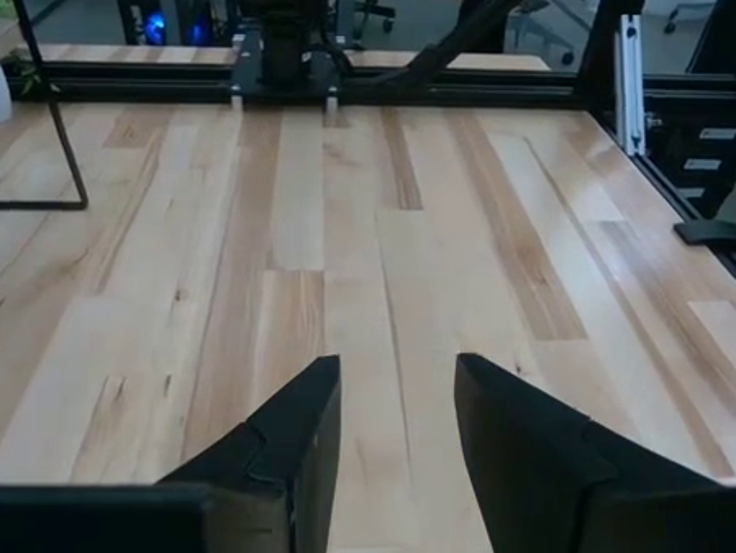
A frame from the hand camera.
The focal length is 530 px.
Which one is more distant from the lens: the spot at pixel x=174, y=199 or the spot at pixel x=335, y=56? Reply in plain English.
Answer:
Farther: the spot at pixel x=335, y=56
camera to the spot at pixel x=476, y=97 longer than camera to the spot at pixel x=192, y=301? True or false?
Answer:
True.
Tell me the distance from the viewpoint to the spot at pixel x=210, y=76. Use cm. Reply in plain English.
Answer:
Estimated at 63.0 centimeters.
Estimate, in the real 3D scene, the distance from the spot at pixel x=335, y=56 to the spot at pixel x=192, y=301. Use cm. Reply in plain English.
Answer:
About 38.5 centimeters, straight-line.
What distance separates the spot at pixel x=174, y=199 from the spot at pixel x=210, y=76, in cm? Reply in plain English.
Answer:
About 24.1 centimeters apart.
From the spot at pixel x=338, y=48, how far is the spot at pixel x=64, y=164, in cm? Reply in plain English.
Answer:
My estimate is 32.4 centimeters.
